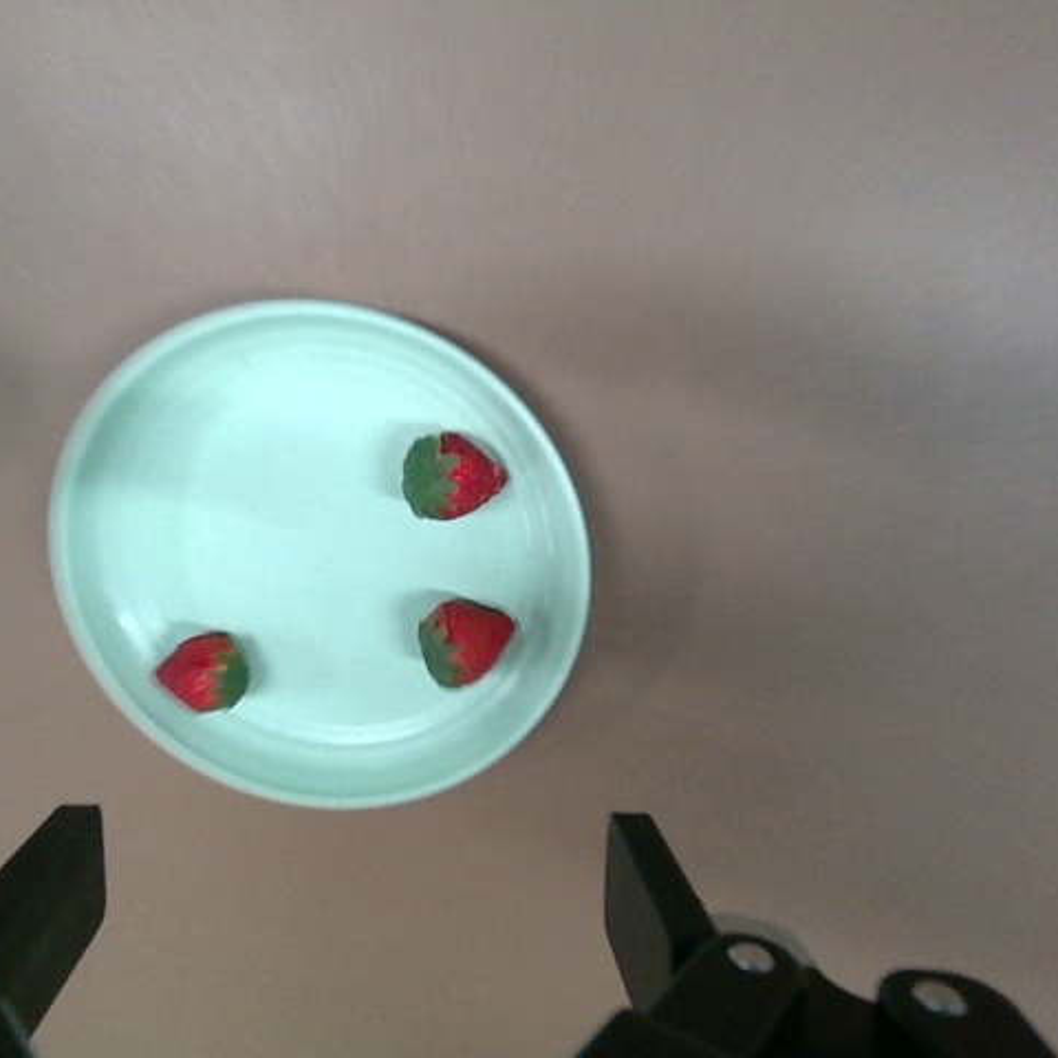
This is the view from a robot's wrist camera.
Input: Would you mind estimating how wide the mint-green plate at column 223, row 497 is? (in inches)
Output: 7.8 inches
